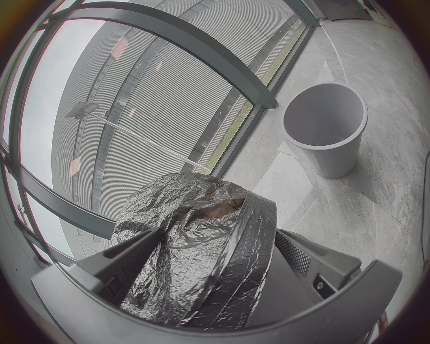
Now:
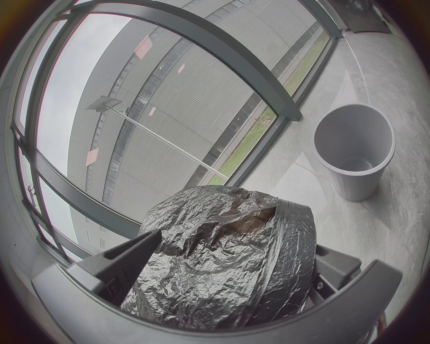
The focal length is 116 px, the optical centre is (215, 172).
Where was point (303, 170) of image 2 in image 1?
[281, 154]
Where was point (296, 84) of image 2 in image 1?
[272, 73]
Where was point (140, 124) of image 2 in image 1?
[121, 127]
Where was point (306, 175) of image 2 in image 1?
[285, 159]
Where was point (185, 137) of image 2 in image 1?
[165, 135]
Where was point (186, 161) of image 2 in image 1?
[171, 160]
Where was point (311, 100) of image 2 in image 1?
[286, 87]
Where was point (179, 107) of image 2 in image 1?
[156, 106]
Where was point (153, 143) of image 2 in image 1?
[134, 144]
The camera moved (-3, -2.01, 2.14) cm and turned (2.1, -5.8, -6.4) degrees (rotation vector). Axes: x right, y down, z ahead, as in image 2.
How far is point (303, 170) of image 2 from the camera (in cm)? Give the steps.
Same point in image 1: (281, 154)
Lens distortion: too large to triangulate
Depth by eye ≈ 48.5 cm
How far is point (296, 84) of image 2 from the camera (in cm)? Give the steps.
Same point in image 1: (272, 73)
Lens distortion: too large to triangulate
Depth by eye ≈ 63.4 cm
